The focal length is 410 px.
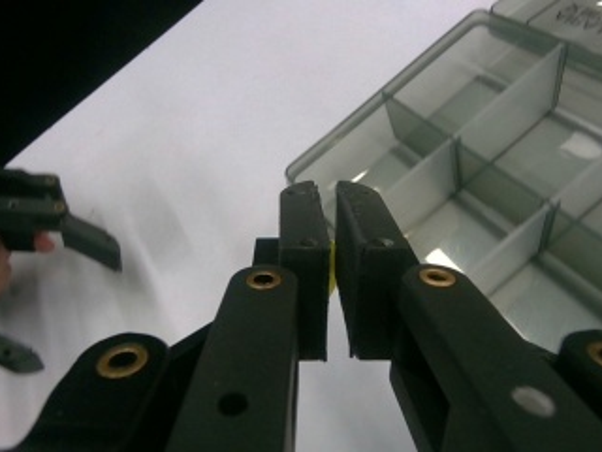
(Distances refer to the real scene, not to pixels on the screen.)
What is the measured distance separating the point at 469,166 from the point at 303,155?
0.077m

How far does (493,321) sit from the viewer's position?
64 mm

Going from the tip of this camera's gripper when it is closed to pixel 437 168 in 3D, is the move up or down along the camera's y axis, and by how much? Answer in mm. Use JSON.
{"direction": "up", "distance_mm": 34}

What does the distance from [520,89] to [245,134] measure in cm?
17.6

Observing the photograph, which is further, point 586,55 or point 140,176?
point 140,176

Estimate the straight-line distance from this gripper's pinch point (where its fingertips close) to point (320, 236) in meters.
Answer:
0.025

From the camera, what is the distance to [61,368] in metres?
0.259

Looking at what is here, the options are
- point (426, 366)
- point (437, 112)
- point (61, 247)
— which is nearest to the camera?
point (426, 366)

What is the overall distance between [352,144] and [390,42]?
109 mm

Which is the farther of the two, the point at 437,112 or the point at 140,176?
the point at 140,176

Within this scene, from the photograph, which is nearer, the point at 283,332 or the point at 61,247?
the point at 283,332

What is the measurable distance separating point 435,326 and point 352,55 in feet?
0.856

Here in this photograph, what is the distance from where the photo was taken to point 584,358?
5.9 centimetres

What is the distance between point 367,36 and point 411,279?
0.259 m

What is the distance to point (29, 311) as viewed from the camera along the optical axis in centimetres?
29.6

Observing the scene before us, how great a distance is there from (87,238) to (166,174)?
9.2 centimetres

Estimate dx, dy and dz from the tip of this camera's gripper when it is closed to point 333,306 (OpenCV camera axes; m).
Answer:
(0.009, 0.032, 0.094)

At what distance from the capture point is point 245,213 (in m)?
0.258

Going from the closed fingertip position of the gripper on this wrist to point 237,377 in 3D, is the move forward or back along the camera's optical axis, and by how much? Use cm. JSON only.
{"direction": "back", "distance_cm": 5.8}

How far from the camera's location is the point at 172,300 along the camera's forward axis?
25.0 centimetres

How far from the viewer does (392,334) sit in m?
0.084

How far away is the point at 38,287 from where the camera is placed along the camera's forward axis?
11.98 inches

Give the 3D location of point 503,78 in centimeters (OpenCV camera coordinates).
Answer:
(11.3, -8.2, 22.8)

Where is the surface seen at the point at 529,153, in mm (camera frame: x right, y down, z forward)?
(113, -36, 203)

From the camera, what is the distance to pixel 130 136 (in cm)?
34.7

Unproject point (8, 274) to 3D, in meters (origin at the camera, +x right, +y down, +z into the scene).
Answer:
(-0.196, 0.032, 0.269)

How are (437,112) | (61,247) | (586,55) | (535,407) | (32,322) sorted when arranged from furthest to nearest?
1. (61,247)
2. (32,322)
3. (437,112)
4. (586,55)
5. (535,407)
